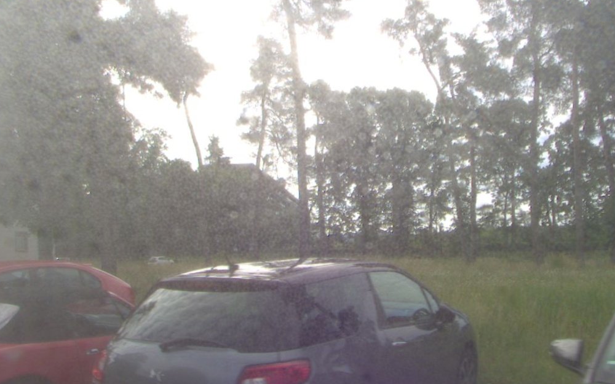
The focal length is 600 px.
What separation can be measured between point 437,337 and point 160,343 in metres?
2.40

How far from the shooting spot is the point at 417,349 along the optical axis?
14.0 feet

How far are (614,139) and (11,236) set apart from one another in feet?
198

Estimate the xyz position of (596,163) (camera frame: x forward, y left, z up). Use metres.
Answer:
(51.17, -24.32, 2.25)

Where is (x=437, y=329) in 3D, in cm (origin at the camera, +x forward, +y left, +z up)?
(475, -104, -106)

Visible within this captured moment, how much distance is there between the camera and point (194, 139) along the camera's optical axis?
45372mm

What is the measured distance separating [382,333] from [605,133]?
48893 millimetres

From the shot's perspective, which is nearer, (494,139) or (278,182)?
(494,139)

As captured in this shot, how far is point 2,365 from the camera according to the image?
14.6ft

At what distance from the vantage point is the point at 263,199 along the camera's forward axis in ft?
196

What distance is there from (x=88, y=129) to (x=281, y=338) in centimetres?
1769

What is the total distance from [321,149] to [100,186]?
124 feet

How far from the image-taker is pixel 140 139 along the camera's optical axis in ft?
56.1

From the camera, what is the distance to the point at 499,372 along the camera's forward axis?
6.24m

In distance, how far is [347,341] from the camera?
11.8ft

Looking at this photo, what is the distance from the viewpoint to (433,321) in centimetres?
468

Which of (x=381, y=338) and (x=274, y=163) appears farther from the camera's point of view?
(x=274, y=163)

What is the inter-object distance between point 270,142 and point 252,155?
2.30 meters

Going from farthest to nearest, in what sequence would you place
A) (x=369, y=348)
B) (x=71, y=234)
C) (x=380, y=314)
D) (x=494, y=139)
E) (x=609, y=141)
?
(x=494, y=139) > (x=609, y=141) > (x=71, y=234) > (x=380, y=314) > (x=369, y=348)

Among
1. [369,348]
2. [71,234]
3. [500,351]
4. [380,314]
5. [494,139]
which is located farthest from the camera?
[494,139]

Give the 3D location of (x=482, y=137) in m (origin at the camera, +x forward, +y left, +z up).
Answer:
(55.95, -16.00, 4.67)

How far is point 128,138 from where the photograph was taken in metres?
16.9

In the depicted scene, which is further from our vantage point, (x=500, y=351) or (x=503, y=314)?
(x=503, y=314)
